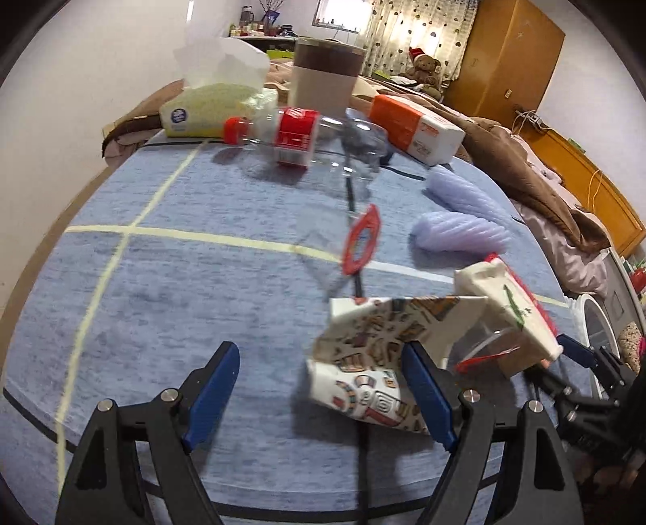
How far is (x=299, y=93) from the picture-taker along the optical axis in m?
0.235

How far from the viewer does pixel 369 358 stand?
0.106 m

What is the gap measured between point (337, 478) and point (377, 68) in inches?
107.84

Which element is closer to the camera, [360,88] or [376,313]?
[376,313]

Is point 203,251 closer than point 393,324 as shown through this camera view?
No

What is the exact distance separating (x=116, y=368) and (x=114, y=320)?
0.029 metres

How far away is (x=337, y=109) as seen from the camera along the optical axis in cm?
25.5

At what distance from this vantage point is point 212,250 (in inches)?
5.84

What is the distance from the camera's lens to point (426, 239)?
7.01 inches

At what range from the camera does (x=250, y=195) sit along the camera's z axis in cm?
18.8

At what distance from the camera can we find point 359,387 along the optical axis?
9.7 centimetres

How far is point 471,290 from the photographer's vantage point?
12.0cm

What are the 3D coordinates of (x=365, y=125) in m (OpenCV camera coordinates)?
(0.043, -0.141, 0.195)

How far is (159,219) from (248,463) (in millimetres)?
169

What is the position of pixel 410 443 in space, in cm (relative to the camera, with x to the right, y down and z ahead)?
(4.7, 8.6, 10.3)

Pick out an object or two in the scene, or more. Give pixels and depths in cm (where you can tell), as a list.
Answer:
- lid ring (361,238)
- patterned paper cup (365,363): 10.6 cm
- white crushed paper cup (509,306): 11.3 cm

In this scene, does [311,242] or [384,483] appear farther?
[311,242]

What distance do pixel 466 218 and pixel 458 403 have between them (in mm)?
170
